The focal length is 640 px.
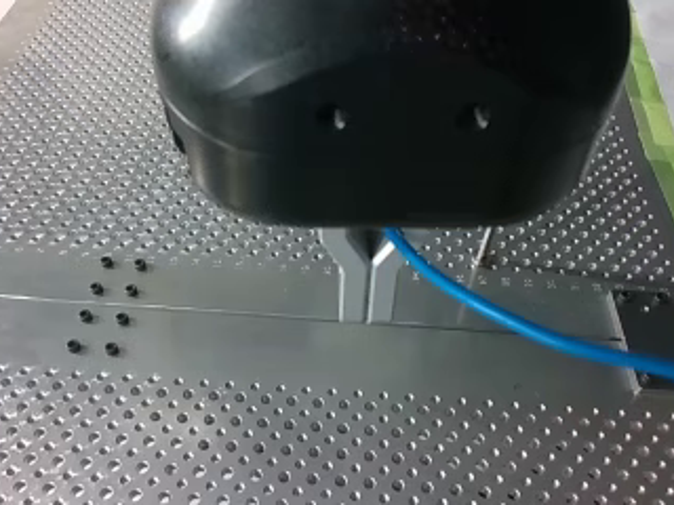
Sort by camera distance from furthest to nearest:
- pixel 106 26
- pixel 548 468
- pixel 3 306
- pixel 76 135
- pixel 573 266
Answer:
1. pixel 106 26
2. pixel 76 135
3. pixel 573 266
4. pixel 3 306
5. pixel 548 468

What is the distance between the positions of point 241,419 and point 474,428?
6.87 inches

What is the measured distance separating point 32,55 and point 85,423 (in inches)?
20.67

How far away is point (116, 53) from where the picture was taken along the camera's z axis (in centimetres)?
80.2

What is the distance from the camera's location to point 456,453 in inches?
18.16

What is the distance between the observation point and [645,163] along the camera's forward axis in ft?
2.28

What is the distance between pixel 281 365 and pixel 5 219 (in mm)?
310

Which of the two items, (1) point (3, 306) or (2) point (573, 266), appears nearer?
(1) point (3, 306)

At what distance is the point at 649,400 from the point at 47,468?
449mm

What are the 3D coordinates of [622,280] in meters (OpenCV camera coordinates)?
(0.255, 0.026, 0.581)

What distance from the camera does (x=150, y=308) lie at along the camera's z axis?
53.9 centimetres

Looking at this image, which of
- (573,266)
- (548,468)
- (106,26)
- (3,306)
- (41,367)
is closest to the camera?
(548,468)

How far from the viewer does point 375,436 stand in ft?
1.54

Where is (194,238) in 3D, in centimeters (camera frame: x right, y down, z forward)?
(-13.3, -1.3, 59.4)

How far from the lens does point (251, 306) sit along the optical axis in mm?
545

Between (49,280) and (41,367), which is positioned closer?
(41,367)

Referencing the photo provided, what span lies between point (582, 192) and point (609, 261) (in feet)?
0.31

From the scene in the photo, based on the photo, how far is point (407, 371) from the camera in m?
0.51

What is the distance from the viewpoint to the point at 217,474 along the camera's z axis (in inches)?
17.43

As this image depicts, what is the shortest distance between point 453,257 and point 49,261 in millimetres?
366

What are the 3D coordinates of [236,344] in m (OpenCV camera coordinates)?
(-0.082, 0.075, 0.517)

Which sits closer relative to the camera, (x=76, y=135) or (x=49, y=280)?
(x=49, y=280)

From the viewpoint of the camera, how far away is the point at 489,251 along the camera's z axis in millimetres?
599
